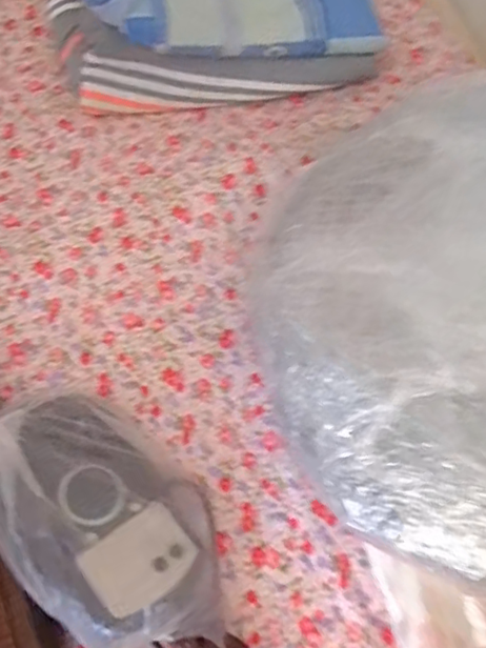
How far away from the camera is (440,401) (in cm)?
38.7

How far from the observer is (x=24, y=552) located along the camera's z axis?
1.403 ft

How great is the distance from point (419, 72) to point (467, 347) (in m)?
0.42

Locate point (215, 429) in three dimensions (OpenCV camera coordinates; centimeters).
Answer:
(-2.5, 9.4, 53.9)

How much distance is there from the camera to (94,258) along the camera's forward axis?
1.956 ft

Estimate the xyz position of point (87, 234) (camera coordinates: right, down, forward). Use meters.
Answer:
(-0.159, -0.092, 0.606)

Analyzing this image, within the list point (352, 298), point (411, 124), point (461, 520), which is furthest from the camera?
point (411, 124)

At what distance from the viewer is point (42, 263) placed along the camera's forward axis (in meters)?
0.59

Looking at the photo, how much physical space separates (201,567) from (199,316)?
0.23 m

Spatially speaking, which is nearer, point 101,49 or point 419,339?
point 419,339

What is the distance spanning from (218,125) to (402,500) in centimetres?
45.1

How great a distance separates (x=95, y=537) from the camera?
447 millimetres

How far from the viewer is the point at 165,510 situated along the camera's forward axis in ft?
1.56

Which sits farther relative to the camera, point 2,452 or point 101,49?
point 101,49

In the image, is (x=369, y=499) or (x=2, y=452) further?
(x=2, y=452)

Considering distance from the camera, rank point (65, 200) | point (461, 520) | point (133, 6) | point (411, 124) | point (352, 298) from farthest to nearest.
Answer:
point (65, 200) → point (133, 6) → point (411, 124) → point (352, 298) → point (461, 520)

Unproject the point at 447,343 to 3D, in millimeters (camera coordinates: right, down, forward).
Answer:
(133, 12, 399)

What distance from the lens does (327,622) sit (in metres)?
0.49

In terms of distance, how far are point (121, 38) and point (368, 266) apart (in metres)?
0.37

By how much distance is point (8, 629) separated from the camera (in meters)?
0.45

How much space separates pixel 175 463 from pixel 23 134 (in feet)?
1.32

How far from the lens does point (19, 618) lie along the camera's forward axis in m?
0.45

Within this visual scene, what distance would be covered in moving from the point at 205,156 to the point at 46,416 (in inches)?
12.85
